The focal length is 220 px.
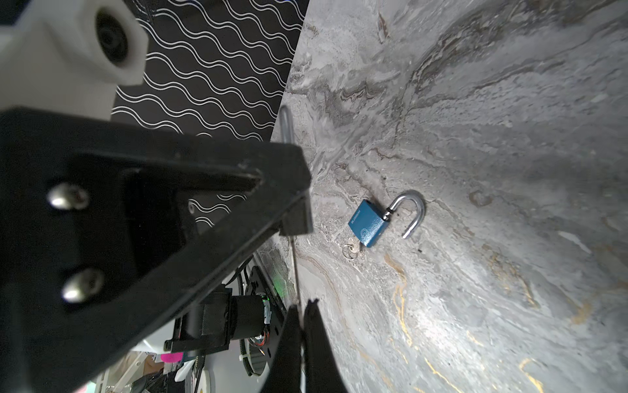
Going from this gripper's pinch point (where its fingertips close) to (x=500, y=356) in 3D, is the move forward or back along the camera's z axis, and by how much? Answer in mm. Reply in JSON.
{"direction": "forward", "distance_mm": 48}

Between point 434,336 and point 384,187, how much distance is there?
131mm

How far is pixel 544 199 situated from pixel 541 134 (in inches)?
1.62

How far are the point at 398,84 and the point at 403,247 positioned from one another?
0.17 metres

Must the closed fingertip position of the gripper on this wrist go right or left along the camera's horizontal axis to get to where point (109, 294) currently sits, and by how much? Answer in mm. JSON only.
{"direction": "left", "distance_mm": 49}

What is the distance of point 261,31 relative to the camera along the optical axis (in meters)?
0.55

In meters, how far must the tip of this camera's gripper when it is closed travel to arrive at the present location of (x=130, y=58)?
0.14

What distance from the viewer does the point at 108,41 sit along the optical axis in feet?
0.32

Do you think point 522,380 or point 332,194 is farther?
point 332,194

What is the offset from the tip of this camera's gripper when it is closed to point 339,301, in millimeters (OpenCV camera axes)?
(45, 75, 172)

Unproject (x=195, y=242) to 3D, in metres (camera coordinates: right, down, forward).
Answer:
(-0.030, 0.013, 0.061)

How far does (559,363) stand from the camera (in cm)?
12.2

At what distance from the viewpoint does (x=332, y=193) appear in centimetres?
31.4

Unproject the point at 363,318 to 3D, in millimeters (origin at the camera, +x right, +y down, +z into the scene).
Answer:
(64, 126, 232)

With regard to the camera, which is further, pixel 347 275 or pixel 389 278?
pixel 347 275

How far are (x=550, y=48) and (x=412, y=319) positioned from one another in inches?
8.33

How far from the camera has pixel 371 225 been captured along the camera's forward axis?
0.23 meters

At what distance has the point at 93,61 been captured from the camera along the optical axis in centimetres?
9.0

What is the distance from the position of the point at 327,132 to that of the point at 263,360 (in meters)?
0.38

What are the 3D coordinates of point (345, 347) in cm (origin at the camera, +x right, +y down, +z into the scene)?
(4.7, 16.4, 24.6)

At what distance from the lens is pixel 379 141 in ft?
0.85

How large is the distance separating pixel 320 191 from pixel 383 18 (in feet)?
0.77

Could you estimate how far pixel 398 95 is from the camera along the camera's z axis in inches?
9.72

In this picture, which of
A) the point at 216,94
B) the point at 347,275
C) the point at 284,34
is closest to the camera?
the point at 347,275

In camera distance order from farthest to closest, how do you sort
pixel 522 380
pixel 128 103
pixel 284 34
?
pixel 284 34 → pixel 128 103 → pixel 522 380

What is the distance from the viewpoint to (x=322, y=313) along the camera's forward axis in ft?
0.94

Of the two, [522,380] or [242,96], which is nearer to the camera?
[522,380]
